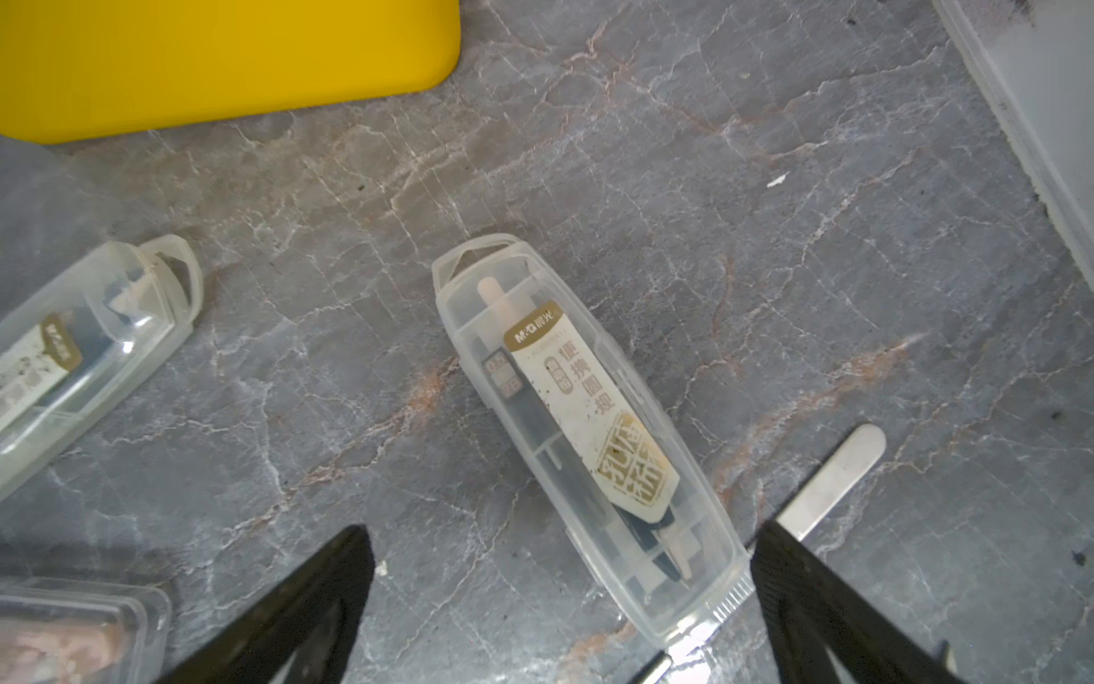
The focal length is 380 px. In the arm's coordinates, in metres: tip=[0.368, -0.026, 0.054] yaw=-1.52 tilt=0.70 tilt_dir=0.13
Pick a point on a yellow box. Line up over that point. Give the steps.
Yellow box: pixel (108, 67)
Going straight down, the gripper lands at: (563, 519)
Error right in the picture ≈ -0.151 m
Error up in the picture ≈ 0.137 m
Picture right, in the arm's axes = (cos(yaw), sin(yaw)) = (cos(-1.52), sin(-1.52)) = (0.051, -0.999)
Picture up, in the arm's axes = (-sin(yaw), cos(yaw)) = (0.999, 0.051)
Move = error right × picture right + error up × picture up = -0.151 × (0.051, -0.999) + 0.137 × (0.999, 0.051) = (0.129, 0.158) m
New position = tip + move = (0.368, -0.026) + (0.129, 0.158) = (0.497, 0.132) m
Length of the move = √(0.129² + 0.158²) = 0.204 m
Already lined up (within 0.02 m)? 0.204 ≥ 0.02, so no
